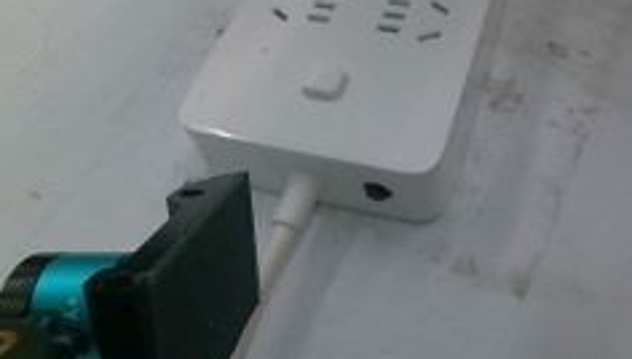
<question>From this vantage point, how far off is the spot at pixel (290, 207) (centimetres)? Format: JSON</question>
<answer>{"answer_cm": 18.3}</answer>
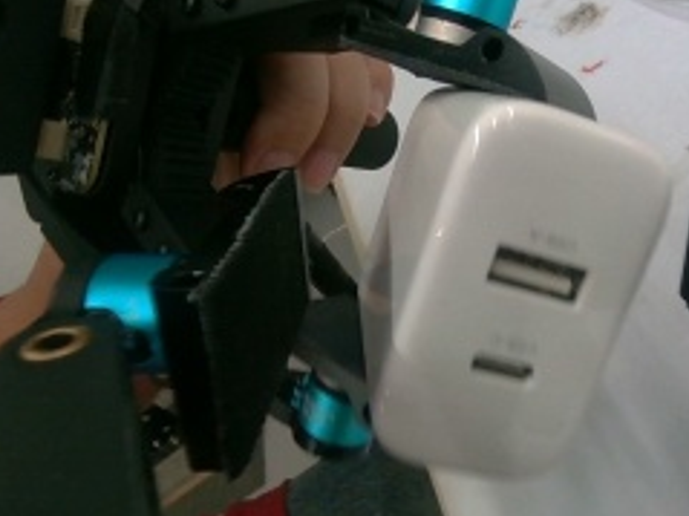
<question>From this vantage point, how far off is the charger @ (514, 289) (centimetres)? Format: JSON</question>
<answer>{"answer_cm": 8.3}</answer>
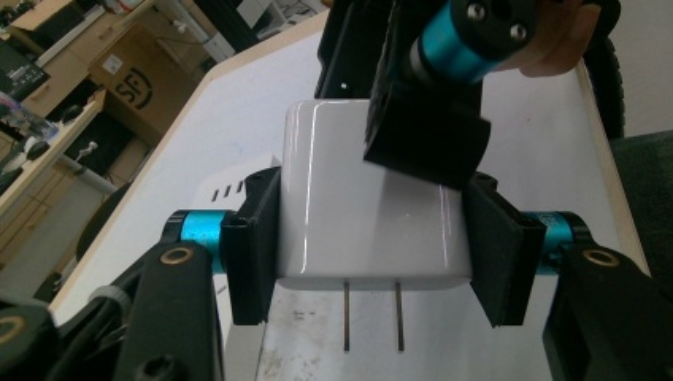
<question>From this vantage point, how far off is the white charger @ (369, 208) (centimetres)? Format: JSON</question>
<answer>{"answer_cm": 8.7}</answer>
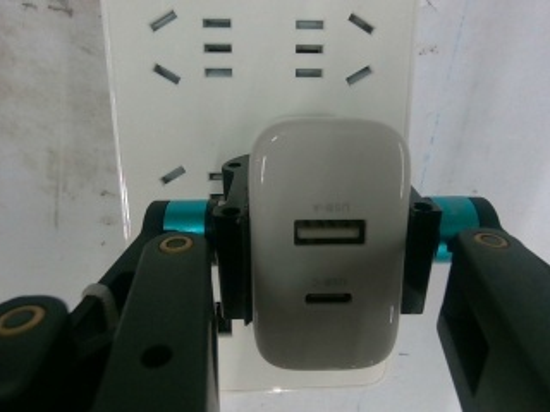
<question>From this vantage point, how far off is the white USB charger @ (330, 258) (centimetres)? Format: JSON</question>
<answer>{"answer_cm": 8.6}</answer>
